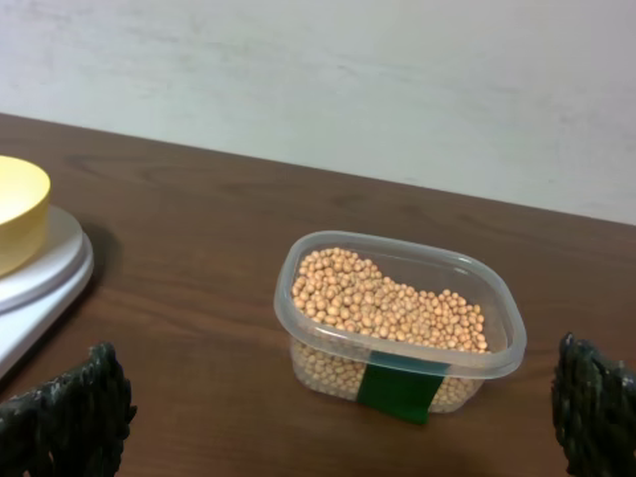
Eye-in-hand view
Is the separation between the spot at (444, 211) and the camera under 1 m? (yes/no) -> yes
I'm trying to figure out how much farther back the spot at (247, 113) is than the spot at (135, 272). Any idea? In meters, please. -> 0.211
How far into the scene is the spot at (72, 100), counting from the camera? In meters, please. -> 0.593
In this image, which is closer: the spot at (217, 82) or the spot at (244, 443)? -> spot at (244, 443)
